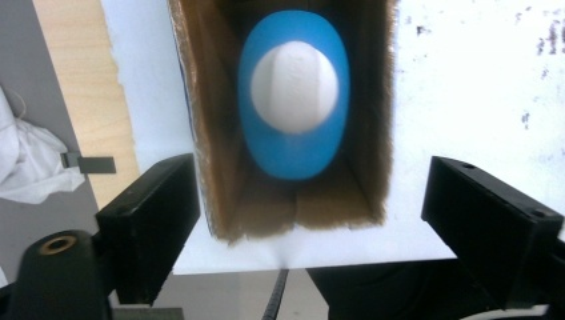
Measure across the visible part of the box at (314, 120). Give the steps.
Physical span: about 9.8 cm
Endpoints: (191, 120), (389, 120)
Apparent span = 389 - 191 = 198 px
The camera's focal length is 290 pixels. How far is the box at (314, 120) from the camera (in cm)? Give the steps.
Depth = focal length * physical span / apparent span = 290 * 9.8 / 198 = 14.4 cm
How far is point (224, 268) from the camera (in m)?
0.361
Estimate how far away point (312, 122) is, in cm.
11.0
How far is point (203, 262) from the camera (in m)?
0.360
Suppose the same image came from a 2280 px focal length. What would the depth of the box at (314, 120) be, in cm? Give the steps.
Depth = focal length * physical span / apparent span = 2280 * 9.8 / 198 = 112.8 cm
